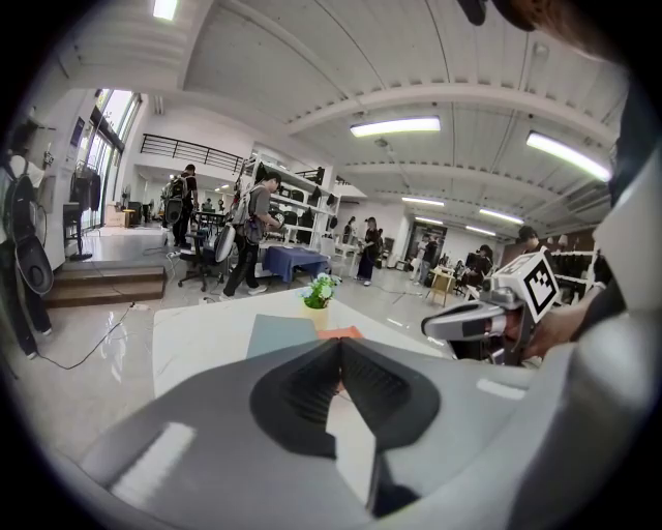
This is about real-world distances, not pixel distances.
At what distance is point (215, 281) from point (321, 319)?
235.3 cm

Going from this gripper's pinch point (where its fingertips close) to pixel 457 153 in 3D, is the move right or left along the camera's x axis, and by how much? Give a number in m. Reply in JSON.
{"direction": "right", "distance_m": 2.115}

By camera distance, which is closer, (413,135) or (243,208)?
(243,208)

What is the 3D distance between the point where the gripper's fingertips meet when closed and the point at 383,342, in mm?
472

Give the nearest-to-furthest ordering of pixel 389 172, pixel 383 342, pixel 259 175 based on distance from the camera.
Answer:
pixel 383 342, pixel 259 175, pixel 389 172

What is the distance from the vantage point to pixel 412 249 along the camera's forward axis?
5615mm

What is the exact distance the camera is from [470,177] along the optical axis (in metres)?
2.252

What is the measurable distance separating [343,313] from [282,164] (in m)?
10.772

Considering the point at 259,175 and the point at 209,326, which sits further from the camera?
the point at 259,175

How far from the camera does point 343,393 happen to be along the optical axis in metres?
0.283

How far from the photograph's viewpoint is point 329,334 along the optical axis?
0.364 meters

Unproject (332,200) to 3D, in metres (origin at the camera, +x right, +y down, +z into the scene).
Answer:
(-0.036, -1.310, 3.093)

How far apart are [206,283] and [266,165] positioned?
192.3cm

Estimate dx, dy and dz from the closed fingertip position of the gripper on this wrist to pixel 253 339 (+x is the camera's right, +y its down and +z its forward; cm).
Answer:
(-17.0, 9.9, 16.6)

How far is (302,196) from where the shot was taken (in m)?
2.750

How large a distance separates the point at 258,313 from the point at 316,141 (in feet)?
11.841

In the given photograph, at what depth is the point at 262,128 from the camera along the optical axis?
212.3 centimetres

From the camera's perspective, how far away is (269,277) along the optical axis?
8.798 feet

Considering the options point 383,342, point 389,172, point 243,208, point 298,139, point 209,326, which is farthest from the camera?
point 389,172

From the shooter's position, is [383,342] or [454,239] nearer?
[383,342]

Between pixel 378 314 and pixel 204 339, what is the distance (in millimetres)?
2333

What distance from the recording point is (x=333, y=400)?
0.867ft

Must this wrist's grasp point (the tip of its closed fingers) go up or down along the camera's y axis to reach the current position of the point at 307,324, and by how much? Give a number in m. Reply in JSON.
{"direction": "down", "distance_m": 0.103}

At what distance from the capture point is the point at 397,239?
5.130 meters

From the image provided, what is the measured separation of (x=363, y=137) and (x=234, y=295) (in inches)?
131.82

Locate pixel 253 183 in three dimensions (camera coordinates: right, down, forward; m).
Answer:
(-1.123, -1.115, 1.899)

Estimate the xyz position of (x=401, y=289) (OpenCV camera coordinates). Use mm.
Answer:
(1737, 668, 3798)
